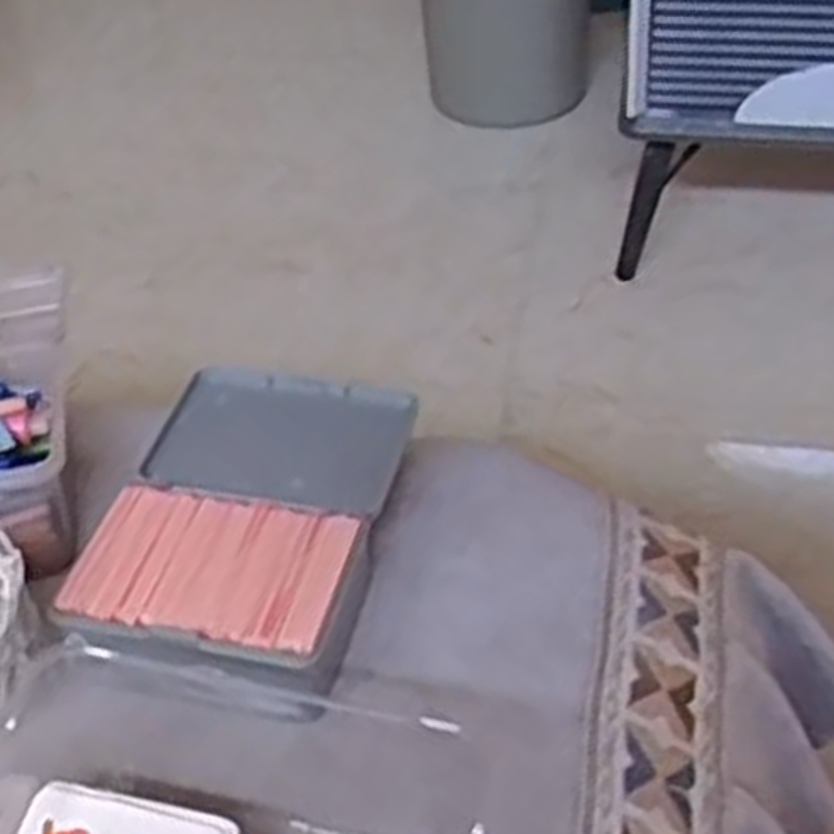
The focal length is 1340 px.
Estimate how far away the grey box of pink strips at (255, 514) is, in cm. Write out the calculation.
Edge pixels: (274, 375), (190, 663)
Actual size: about 14.1 cm
Apparent size = sqrt((274 - 190)^2 + (663 - 375)^2) = 300 px
Depth = focal length * actual size / apparent size = 1340 * 14.1 / 300 = 63.0 cm
